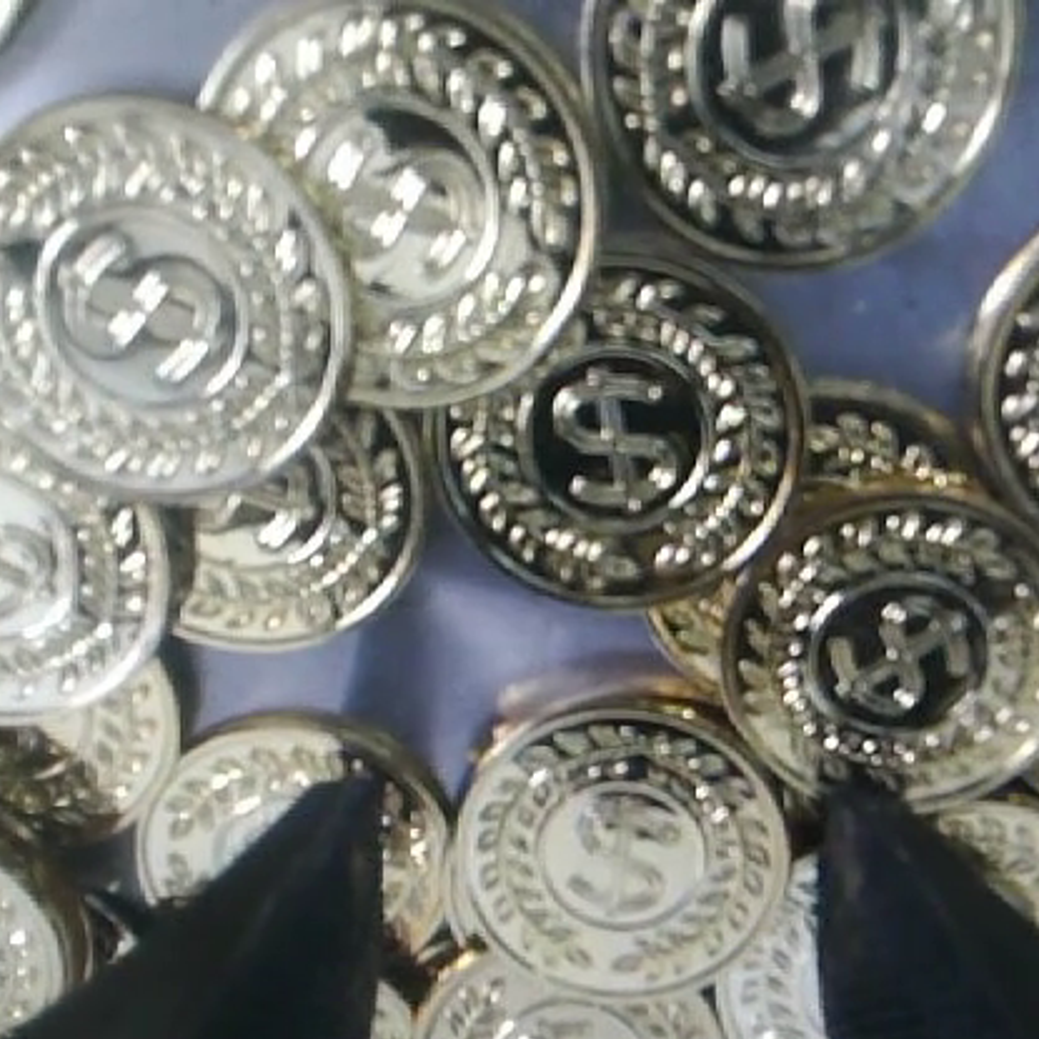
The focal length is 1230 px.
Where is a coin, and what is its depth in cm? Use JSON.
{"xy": [421, 113], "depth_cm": 9.7}
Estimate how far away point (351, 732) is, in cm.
12.1
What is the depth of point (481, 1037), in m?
0.128
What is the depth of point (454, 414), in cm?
10.8
